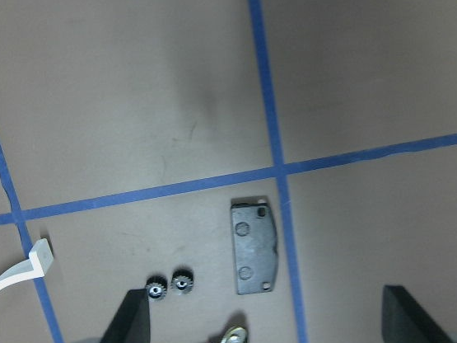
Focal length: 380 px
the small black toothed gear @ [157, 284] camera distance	14.3 inches.
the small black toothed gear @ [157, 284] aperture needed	0.8 inches.
